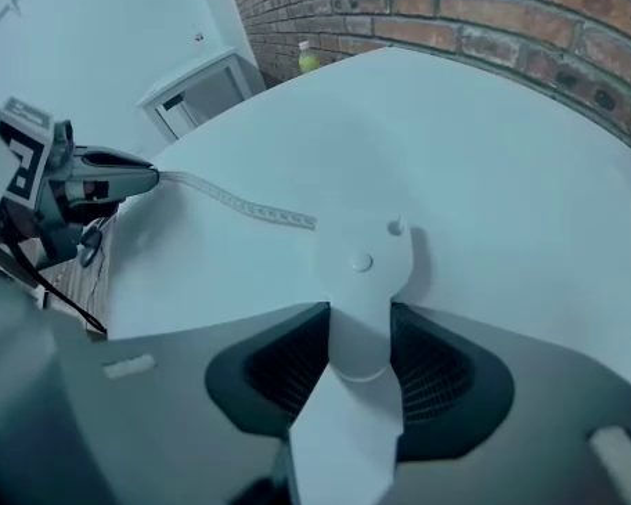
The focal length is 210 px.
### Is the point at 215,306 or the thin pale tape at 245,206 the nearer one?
the point at 215,306

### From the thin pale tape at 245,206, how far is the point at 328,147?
97 mm

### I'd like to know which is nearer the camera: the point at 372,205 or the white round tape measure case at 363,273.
the white round tape measure case at 363,273

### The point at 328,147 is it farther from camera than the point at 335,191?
yep

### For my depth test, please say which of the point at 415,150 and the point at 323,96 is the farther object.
the point at 323,96

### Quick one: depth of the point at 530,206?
101 mm

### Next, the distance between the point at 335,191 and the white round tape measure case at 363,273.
76 mm

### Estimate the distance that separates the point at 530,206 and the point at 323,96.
284 mm

